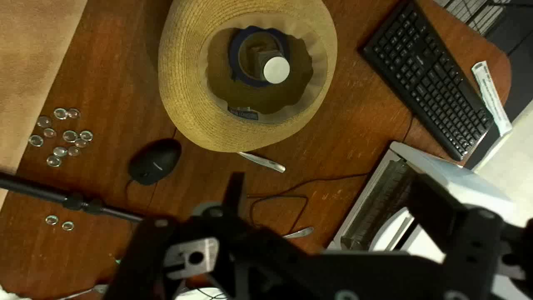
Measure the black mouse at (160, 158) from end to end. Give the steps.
Physical size ≈ 10.6 cm
Endpoints: (131, 176), (180, 146)
Size in the image = √((180 - 131)² + (176 - 146)²) = 57 px
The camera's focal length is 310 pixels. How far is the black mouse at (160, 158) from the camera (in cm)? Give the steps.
Distance from the camera = focal length × physical size / size in the image = 310 × 10.6 / 57 = 57.6 cm
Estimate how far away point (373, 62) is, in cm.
60.6
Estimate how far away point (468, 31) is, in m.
0.656
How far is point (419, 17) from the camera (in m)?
0.596
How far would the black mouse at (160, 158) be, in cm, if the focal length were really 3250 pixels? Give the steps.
Distance from the camera = focal length × physical size / size in the image = 3250 × 10.6 / 57 = 604.4 cm
